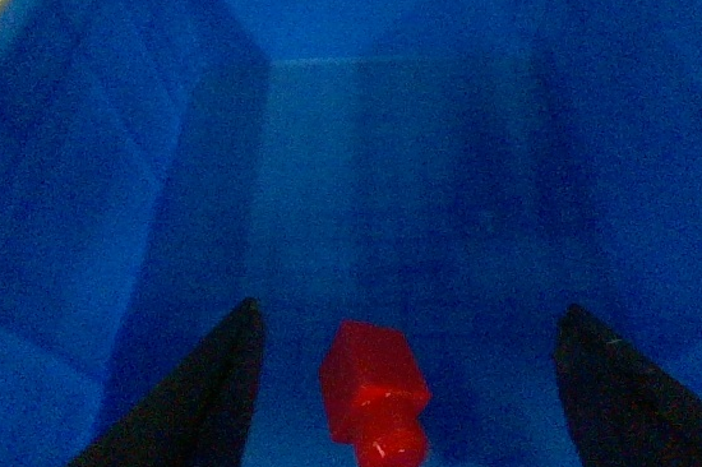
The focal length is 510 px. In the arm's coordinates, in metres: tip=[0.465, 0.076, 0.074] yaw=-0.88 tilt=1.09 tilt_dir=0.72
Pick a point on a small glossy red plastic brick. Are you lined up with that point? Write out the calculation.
Small glossy red plastic brick: pixel (374, 397)
Spot straight below the gripper: (398, 412)
Gap right in the picture ~ -0.010 m
Gap up in the picture ~ 0.005 m
Picture right, in the arm's axes = (cos(yaw), sin(yaw)) = (cos(-0.88), sin(-0.88)) = (0.637, -0.771)
Picture up, in the arm's axes = (-sin(yaw), cos(yaw)) = (0.771, 0.637)
Move = gap right * picture right + gap up * picture up = -0.010 * (0.637, -0.771) + 0.005 * (0.771, 0.637) = (-0.003, 0.011) m
New position = tip + move = (0.465, 0.076) + (-0.003, 0.011) = (0.462, 0.087) m
Distance to move = sqrt((-0.003)**2 + 0.011**2) = 0.011 m
Lined up (within 0.02 m)? 0.011 < 0.02, so yes
